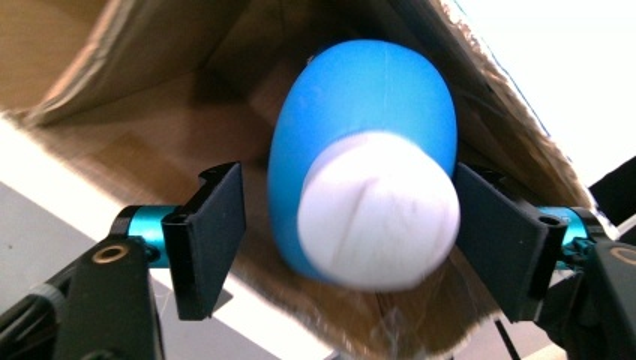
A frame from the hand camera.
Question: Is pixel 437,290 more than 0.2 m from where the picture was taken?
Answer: no

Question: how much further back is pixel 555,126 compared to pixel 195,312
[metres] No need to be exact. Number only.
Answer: 0.18

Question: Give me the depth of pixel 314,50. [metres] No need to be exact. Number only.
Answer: 0.23

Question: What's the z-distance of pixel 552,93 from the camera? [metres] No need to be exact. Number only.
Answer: 0.24

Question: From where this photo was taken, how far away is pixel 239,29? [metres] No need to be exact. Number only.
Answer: 0.23

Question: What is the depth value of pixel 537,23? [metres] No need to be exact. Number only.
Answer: 0.23

